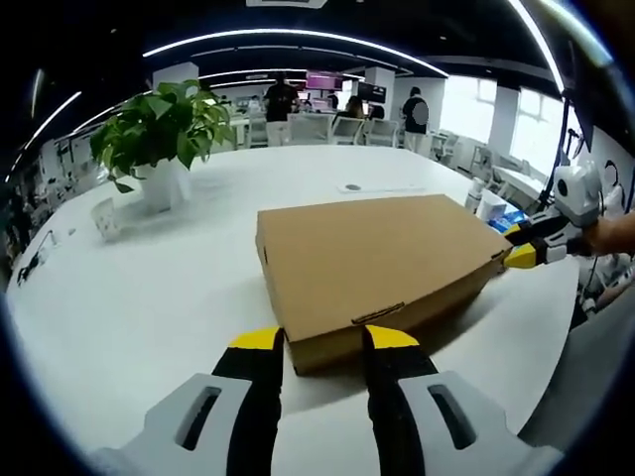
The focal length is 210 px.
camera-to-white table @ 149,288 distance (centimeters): 21.7
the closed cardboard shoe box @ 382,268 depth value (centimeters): 15.7
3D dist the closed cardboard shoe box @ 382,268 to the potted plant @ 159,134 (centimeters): 43.2
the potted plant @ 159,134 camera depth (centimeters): 26.6
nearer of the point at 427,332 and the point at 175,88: point at 427,332
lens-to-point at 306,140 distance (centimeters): 205.3
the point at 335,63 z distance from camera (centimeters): 484.7
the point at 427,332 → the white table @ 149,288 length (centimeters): 37.3
